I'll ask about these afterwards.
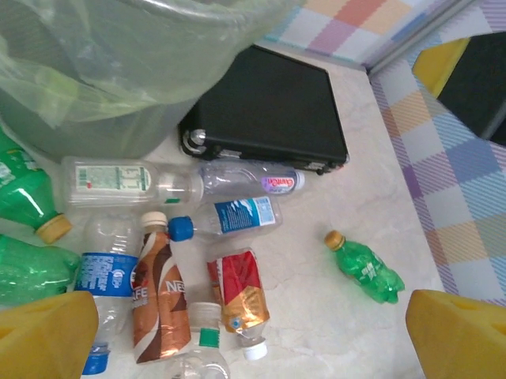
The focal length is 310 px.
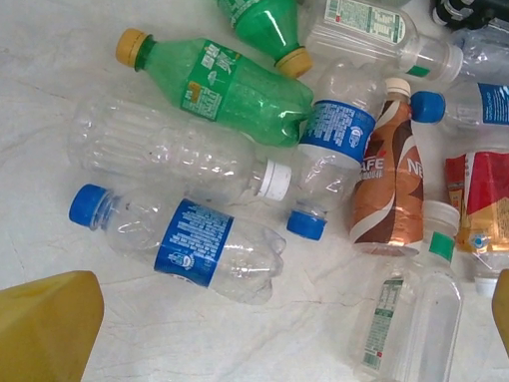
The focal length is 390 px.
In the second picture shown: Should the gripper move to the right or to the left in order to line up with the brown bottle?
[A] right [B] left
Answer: A
